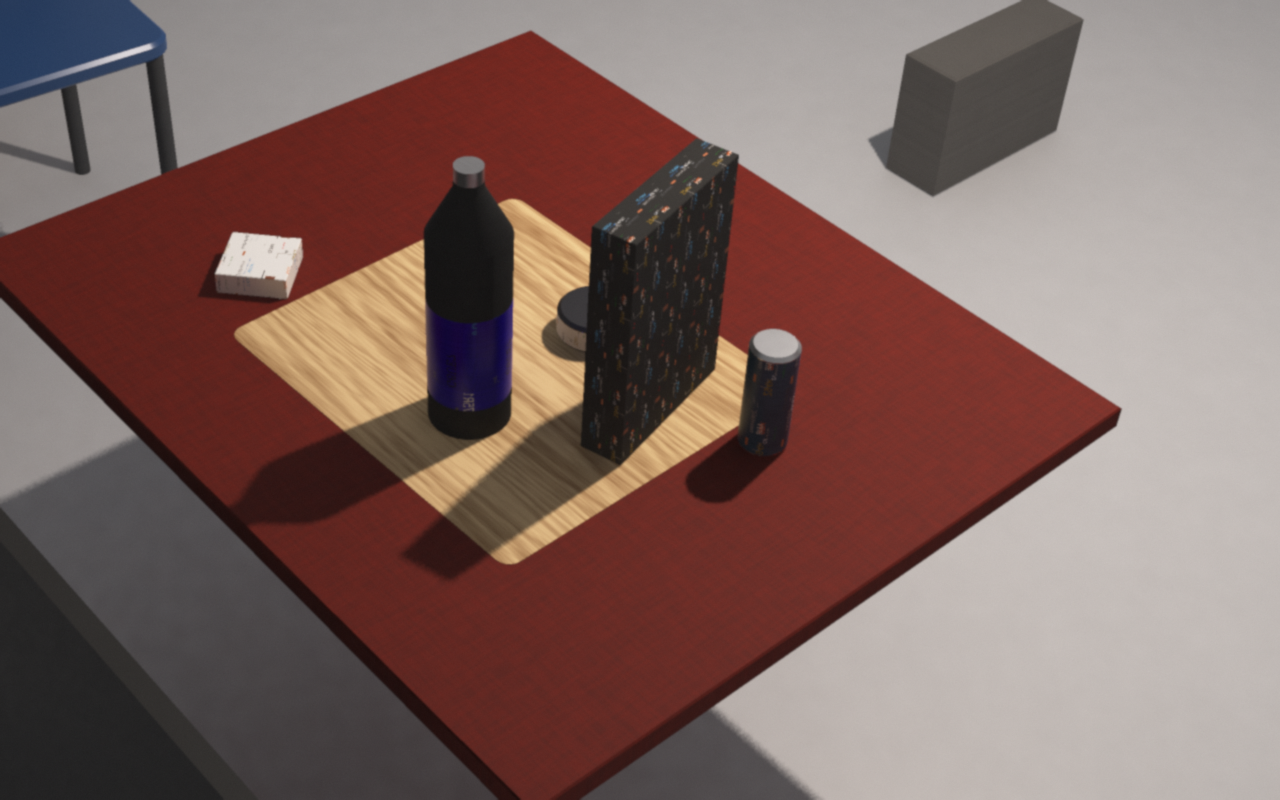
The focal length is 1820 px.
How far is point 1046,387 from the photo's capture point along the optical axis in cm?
200.9

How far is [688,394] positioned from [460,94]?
0.653 m

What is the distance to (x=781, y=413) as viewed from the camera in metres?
1.857

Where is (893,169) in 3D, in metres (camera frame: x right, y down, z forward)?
(0.484, -0.440, 3.477)

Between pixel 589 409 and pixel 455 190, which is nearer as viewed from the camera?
pixel 455 190

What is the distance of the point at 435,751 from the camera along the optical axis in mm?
2393

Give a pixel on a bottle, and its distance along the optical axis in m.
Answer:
(469, 308), 1.775 m

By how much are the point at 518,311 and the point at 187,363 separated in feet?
1.205

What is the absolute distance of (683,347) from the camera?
1.891 m

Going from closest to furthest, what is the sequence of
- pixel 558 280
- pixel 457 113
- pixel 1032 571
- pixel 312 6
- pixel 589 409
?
pixel 589 409 → pixel 558 280 → pixel 457 113 → pixel 1032 571 → pixel 312 6

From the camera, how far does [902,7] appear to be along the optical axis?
397.5 cm

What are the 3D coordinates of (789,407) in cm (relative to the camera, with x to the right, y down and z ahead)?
(15.3, 0.8, 186.0)

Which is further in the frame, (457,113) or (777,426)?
(457,113)

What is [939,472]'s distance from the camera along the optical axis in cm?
189.5

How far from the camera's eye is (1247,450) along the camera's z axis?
2.939 metres

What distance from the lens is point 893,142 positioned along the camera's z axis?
3447 mm

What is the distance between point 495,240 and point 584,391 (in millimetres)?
192

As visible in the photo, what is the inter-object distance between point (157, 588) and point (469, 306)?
1021 mm
